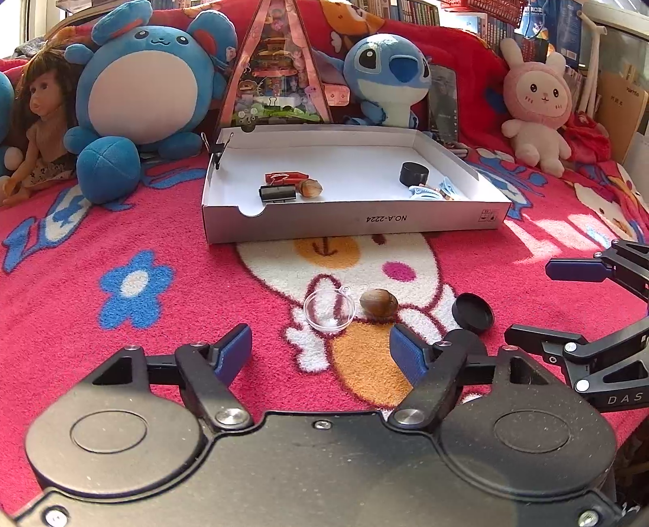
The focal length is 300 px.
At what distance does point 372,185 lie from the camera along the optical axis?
1.091 feet

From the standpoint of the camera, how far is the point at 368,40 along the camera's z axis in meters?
0.37

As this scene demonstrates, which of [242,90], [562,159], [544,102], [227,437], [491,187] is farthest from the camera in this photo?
[562,159]

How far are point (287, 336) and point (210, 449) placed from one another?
12.7 centimetres

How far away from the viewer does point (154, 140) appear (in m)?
0.34

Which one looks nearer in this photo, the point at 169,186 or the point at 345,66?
the point at 169,186

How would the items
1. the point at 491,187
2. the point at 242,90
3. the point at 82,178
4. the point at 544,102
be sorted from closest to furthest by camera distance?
the point at 82,178 → the point at 491,187 → the point at 242,90 → the point at 544,102

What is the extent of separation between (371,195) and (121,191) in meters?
0.27

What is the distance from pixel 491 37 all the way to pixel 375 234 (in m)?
0.62

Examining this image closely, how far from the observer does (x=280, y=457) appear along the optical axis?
4.8 centimetres

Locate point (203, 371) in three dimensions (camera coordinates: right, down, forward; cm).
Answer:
(-3.5, 3.4, 8.0)

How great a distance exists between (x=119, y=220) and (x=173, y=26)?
305 millimetres

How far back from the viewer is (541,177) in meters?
0.45

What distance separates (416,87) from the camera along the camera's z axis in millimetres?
398

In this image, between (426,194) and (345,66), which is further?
(345,66)

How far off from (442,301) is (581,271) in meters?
0.12

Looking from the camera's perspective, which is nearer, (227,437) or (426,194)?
(227,437)

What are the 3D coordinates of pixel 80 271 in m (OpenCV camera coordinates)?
(-0.198, 0.013, 0.190)

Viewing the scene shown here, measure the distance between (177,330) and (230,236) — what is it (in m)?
0.09

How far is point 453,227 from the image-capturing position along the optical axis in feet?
0.90

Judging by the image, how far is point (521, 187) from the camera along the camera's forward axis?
0.40 metres

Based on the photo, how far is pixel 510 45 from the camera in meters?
0.46

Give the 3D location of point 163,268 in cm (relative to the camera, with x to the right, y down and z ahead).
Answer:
(-11.9, 1.0, 20.5)
